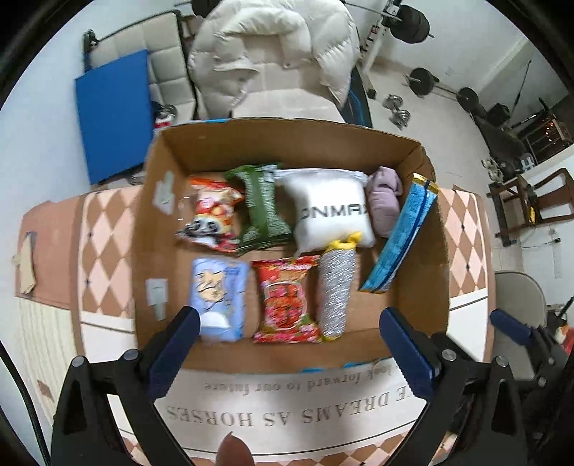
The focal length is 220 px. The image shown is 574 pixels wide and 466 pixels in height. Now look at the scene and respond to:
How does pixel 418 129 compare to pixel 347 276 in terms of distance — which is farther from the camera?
pixel 418 129

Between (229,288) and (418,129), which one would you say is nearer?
(229,288)

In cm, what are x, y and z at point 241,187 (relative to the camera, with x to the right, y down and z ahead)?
(-6.1, -7.3, 27.9)

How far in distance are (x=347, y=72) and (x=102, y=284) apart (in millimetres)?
943

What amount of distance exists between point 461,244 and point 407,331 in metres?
0.404

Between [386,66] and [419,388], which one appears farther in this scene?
[386,66]

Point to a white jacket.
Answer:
(336, 52)

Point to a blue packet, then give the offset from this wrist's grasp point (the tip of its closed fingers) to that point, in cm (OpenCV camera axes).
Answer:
(401, 236), offset (12.6, -4.2, 9.1)

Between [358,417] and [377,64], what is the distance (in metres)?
2.319

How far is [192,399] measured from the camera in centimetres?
24.7

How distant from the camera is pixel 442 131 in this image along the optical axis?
129.2cm

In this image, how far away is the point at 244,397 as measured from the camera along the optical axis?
25.8cm

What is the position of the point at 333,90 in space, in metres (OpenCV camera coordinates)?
(0.171, -0.579, 0.676)

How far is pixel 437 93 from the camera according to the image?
142.7 cm

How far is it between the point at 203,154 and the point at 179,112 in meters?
0.651

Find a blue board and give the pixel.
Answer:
(111, 114)

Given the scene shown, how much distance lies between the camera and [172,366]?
7.7 centimetres

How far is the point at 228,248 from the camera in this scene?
26.4 centimetres

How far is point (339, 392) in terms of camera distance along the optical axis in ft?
0.899

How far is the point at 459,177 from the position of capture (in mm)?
1210

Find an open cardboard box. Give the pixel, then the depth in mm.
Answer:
(423, 301), 216 mm
